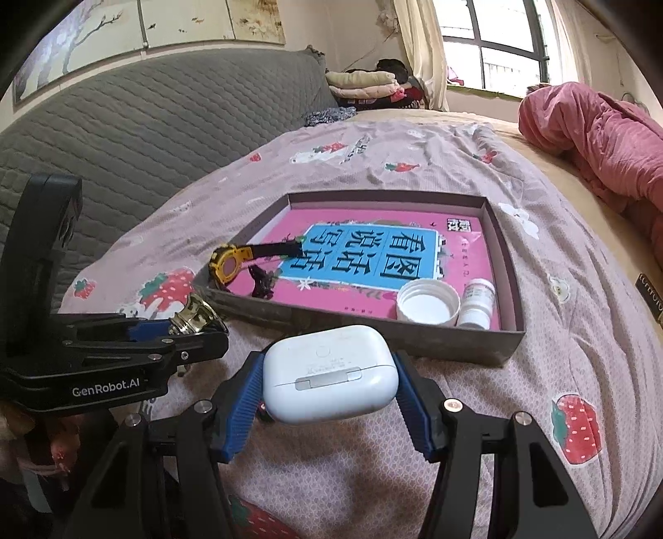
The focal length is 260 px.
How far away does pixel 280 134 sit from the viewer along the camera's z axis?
105.4 cm

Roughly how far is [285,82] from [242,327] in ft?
4.613

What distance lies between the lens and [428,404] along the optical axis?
7.5 cm

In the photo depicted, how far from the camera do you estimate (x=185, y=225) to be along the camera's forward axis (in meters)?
0.429

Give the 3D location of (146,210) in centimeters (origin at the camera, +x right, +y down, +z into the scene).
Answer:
(-52.5, -22.9, 56.5)

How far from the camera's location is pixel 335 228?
0.324 m

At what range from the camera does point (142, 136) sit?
19.53 inches

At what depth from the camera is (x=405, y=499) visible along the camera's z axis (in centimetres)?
10.5

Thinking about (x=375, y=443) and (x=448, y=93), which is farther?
(x=448, y=93)

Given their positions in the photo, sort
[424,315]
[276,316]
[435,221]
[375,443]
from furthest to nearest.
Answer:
[435,221] → [276,316] → [424,315] → [375,443]

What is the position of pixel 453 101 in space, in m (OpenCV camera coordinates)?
(1.305, -1.966, 1.876)

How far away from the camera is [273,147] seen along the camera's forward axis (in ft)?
2.453

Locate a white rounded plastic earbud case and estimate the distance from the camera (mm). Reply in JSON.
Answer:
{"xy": [329, 373], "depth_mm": 99}

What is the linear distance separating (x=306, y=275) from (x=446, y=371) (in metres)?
0.163

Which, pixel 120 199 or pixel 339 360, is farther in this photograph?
pixel 120 199

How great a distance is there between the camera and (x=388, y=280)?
0.232m

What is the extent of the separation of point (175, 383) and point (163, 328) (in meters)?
0.070

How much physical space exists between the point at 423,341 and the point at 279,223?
280 mm
